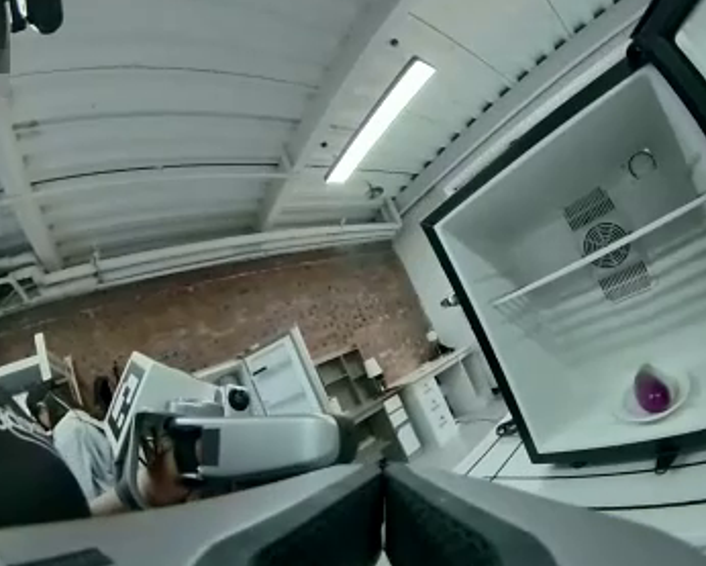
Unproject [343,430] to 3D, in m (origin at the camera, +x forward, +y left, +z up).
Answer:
(0.139, 0.006, -0.071)

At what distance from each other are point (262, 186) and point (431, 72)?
1.798 meters

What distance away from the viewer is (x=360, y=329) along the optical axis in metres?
3.551

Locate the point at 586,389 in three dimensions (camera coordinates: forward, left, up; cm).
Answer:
(48.6, -46.2, -20.3)

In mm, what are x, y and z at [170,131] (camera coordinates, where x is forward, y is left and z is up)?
(1871, 1222, 1018)

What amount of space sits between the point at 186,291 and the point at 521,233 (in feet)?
9.883

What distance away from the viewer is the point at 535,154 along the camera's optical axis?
35.7cm

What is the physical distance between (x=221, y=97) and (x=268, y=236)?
4.785 feet

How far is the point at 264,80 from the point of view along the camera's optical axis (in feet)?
6.068

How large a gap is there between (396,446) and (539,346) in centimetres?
265.3

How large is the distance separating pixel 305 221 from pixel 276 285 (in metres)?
0.823

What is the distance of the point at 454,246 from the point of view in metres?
0.498

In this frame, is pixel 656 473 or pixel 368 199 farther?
pixel 368 199

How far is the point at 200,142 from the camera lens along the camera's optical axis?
6.840 ft

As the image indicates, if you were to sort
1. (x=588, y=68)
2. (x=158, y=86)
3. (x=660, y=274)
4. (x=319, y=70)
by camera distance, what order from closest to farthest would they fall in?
(x=660, y=274)
(x=158, y=86)
(x=319, y=70)
(x=588, y=68)

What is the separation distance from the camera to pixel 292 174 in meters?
2.584

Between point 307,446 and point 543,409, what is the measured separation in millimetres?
471

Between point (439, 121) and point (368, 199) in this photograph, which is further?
point (368, 199)

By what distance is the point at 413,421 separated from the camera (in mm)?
2868

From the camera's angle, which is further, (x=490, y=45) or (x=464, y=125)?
(x=464, y=125)

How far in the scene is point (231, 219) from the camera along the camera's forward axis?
314.0cm

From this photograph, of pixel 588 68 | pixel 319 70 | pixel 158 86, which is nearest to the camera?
pixel 158 86

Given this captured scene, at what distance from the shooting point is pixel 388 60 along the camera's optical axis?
79.65 inches
